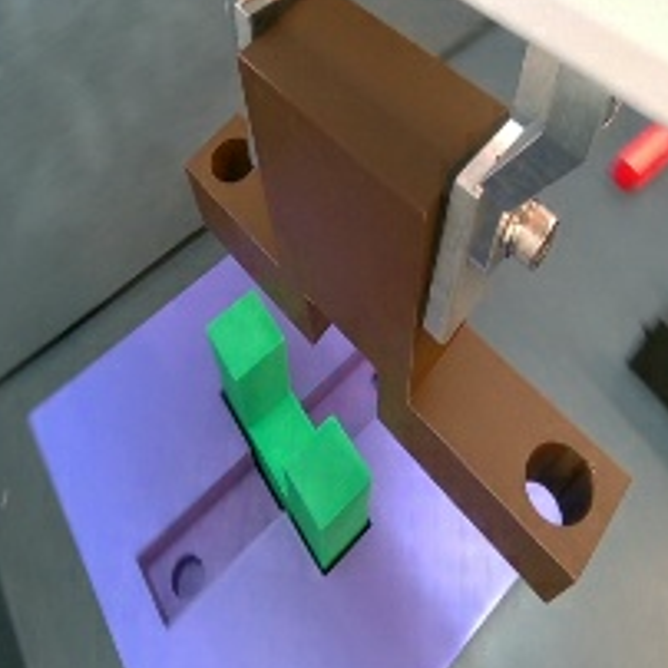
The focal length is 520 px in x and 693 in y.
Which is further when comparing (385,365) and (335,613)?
(335,613)

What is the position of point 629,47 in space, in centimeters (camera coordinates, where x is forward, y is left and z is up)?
(6.1, -3.5, 2.5)

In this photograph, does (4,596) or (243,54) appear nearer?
(243,54)

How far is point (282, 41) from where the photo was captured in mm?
144

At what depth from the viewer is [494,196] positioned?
0.111 metres

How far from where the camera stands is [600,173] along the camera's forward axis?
456 mm

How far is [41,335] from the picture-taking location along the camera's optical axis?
384mm

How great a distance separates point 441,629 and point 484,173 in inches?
8.03

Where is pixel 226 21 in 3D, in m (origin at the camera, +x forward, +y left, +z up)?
(0.411, 0.087, 0.190)

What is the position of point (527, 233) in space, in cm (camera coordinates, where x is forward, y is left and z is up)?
(11.4, -4.2, 1.7)

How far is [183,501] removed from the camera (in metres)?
0.288

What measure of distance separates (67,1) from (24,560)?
11.39 inches

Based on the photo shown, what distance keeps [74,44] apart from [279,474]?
10.97 inches

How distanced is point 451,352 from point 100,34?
0.328 metres

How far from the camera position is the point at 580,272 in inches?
16.30

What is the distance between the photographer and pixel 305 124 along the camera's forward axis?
0.134 m

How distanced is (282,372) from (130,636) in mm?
127

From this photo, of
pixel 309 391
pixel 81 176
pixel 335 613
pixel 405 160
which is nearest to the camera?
pixel 405 160

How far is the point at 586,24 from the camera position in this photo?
2.47 inches

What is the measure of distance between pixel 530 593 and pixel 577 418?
0.331ft

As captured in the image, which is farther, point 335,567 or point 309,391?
point 309,391

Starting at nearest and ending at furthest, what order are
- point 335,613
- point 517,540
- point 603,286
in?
1. point 517,540
2. point 335,613
3. point 603,286

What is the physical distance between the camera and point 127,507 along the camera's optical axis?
28.7cm
